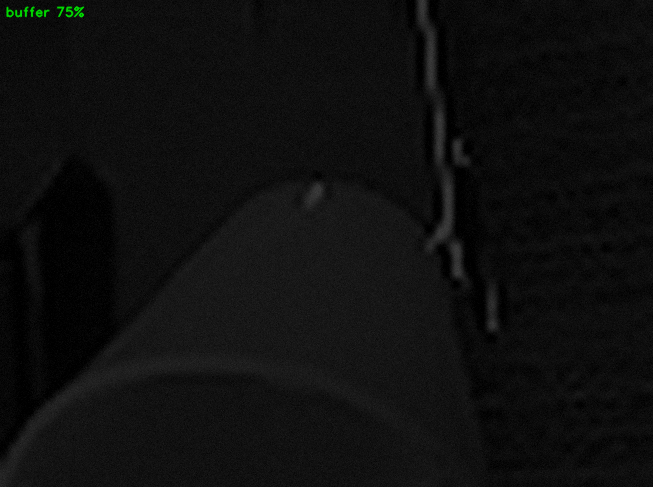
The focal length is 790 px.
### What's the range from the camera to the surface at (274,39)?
46.4 centimetres.

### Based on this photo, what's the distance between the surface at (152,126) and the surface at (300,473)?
34.7 centimetres.

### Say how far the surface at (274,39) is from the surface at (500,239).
20.5 centimetres.

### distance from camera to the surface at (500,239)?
53.5 centimetres.

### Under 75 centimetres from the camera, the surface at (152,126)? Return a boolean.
True

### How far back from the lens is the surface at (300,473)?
16.3 centimetres.

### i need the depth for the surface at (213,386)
14.6 centimetres.

